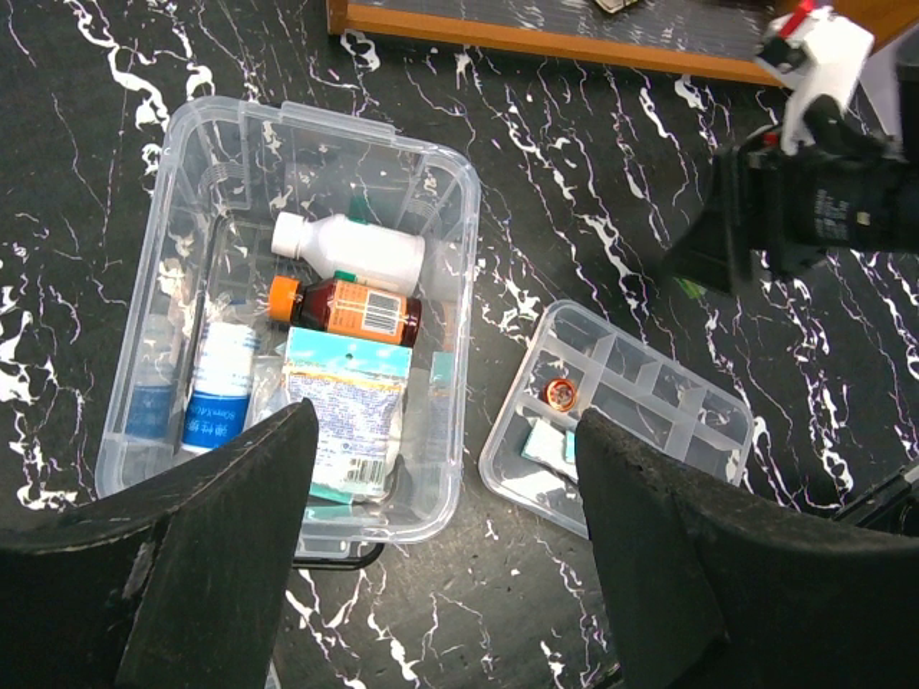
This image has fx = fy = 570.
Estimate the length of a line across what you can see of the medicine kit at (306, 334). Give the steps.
Real size: about 16.5 cm
Endpoints: (134, 298), (466, 368)
Apparent size = sqrt((466 - 134)^2 + (368 - 298)^2) = 339 px
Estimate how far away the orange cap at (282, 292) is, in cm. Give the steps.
Real size: about 2.8 cm
Endpoints: (276, 319), (287, 277)
Apparent size = sqrt((287 - 276)^2 + (319 - 277)^2) = 43 px
Depth = focal length * real size / apparent size = 570 * 2.8 / 43 = 37.1 cm
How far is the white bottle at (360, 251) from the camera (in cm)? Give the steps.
Real size: about 9.9 cm
Endpoints: (273, 233), (421, 264)
Apparent size = sqrt((421 - 273)^2 + (264 - 233)^2) = 151 px
Depth = focal length * real size / apparent size = 570 * 9.9 / 151 = 37.4 cm
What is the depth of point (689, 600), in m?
0.076
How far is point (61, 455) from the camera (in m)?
0.341
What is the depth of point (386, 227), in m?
0.399
